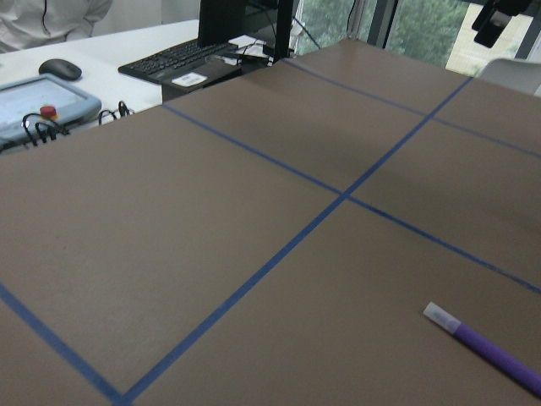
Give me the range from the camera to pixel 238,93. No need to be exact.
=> about 25 in
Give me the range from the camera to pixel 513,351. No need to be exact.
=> about 15 in
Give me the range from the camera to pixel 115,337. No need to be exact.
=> about 14 in
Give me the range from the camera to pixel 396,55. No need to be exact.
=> about 33 in
